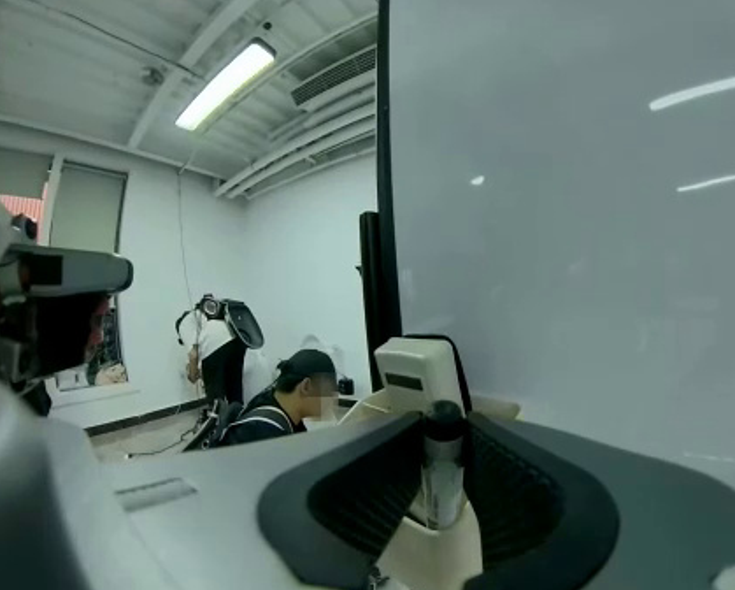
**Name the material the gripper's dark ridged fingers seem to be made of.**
Black rubber or plastic

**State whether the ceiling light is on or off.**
The ceiling light is on.

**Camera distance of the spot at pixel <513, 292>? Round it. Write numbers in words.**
Seven inches

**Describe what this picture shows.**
A gripper with two dark ridged fingers is around a pale object in a white-walled room, with a large glossy pale panel on the right and two people in the background.

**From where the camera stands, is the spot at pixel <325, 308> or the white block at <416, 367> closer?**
The white block at <416, 367>

